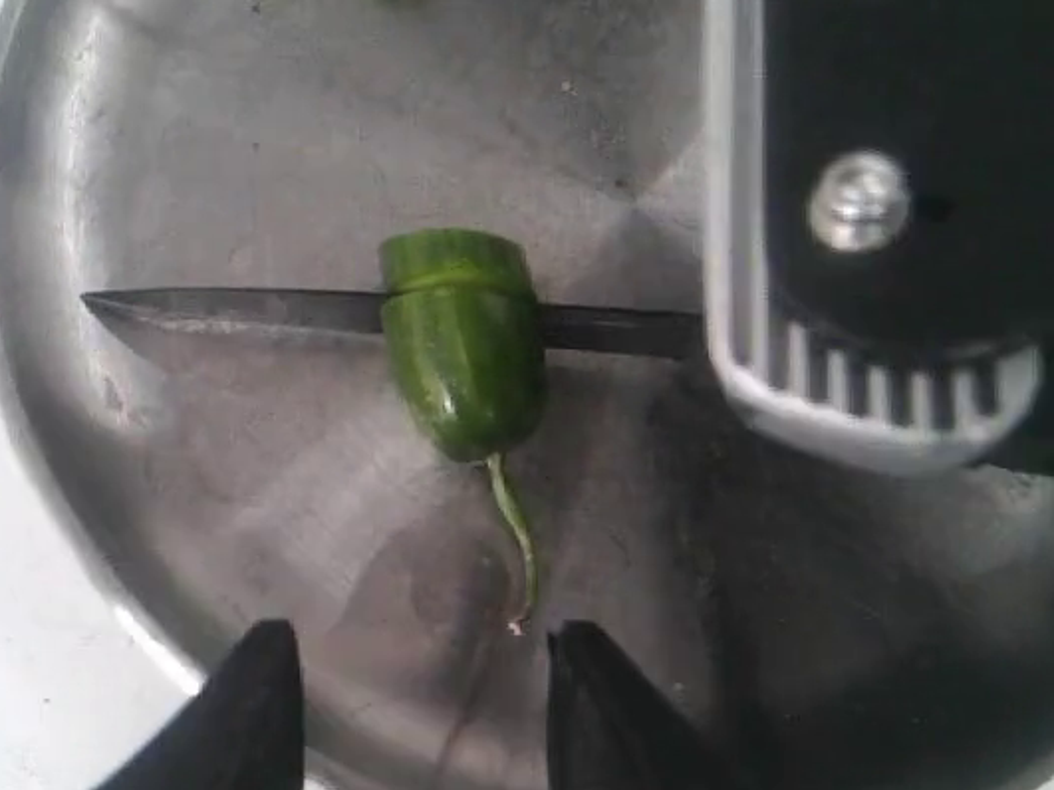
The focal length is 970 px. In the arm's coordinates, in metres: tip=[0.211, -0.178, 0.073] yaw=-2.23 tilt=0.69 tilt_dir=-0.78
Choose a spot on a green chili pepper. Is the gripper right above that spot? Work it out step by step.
Green chili pepper: pixel (467, 360)
Going straight down, the gripper lands at: (393, 713)
Gap right in the image ≈ 0.008 m
Gap up in the image ≈ 0.053 m
Image right, in the arm's axes = (cos(yaw), sin(yaw)) = (cos(-2.23), sin(-2.23)) = (-0.612, -0.790)
Image up, in the arm's axes = (-sin(yaw), cos(yaw)) = (0.790, -0.612)
Move = gap right × image right + gap up × image up = 0.008 × (-0.612, -0.790) + 0.053 × (0.790, -0.612) = (0.037, -0.039) m
Target = tip + move = (0.211, -0.178) + (0.037, -0.039) = (0.248, -0.217) m
Distance to move = √(0.037² + (-0.039)²) = 0.054 m
Lined up (within 0.02 m)? 0.054 ≥ 0.02, so no
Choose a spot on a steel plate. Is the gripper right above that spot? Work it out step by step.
Steel plate: pixel (42, 395)
Going straight down, the gripper lands at: (393, 713)
Gap right in the image ≈ -0.065 m
Gap up in the image ≈ 0.056 m
Image right, in the arm's axes = (cos(yaw), sin(yaw)) = (cos(-2.23), sin(-2.23)) = (-0.612, -0.790)
Image up, in the arm's axes = (-sin(yaw), cos(yaw)) = (0.790, -0.612)
Move = gap right × image right + gap up × image up = -0.065 × (-0.612, -0.790) + 0.056 × (0.790, -0.612) = (0.084, 0.017) m
Target = tip + move = (0.211, -0.178) + (0.084, 0.017) = (0.295, -0.161) m
Distance to move = √(0.084² + 0.017²) = 0.086 m
Lined up (within 0.02 m)? 0.086 ≥ 0.02, so no
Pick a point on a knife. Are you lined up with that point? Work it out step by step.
Knife: pixel (221, 312)
Going straight down, the gripper lands at: (393, 713)
Gap right in the image ≈ -0.035 m
Gap up in the image ≈ 0.076 m
Image right, in the arm's axes = (cos(yaw), sin(yaw)) = (cos(-2.23), sin(-2.23)) = (-0.612, -0.790)
Image up, in the arm's axes = (-sin(yaw), cos(yaw)) = (0.790, -0.612)
Move = gap right × image right + gap up × image up = -0.035 × (-0.612, -0.790) + 0.076 × (0.790, -0.612) = (0.081, -0.019) m
Target = tip + move = (0.211, -0.178) + (0.081, -0.019) = (0.292, -0.197) m
Distance to move = √(0.081² + (-0.019)²) = 0.083 m
Lined up (within 0.02 m)? 0.083 ≥ 0.02, so no
